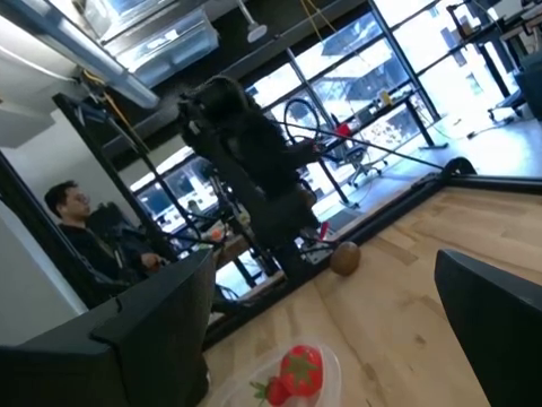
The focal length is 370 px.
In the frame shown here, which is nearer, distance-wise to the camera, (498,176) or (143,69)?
(498,176)

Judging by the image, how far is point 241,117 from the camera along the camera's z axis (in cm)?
51.5

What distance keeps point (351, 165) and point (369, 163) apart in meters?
0.209

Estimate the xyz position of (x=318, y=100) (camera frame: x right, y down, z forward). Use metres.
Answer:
(0.549, -1.171, 4.136)

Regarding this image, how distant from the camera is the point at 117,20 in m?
3.063

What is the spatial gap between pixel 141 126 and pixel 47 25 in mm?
2026

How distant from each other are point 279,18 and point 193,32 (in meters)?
1.001

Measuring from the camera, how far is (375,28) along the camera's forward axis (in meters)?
4.030

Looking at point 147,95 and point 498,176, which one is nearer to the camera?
point 498,176

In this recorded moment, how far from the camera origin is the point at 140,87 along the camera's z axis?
3529 mm

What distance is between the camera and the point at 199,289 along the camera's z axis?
0.093 m

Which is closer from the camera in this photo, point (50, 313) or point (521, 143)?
point (521, 143)

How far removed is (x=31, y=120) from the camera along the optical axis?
3585 millimetres

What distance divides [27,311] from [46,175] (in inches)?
47.45

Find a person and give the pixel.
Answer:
[70, 209]

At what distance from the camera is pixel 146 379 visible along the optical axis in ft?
0.226

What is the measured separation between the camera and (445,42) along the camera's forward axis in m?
3.965

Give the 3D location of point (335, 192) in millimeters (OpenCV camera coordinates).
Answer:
(752, -124, 4197)
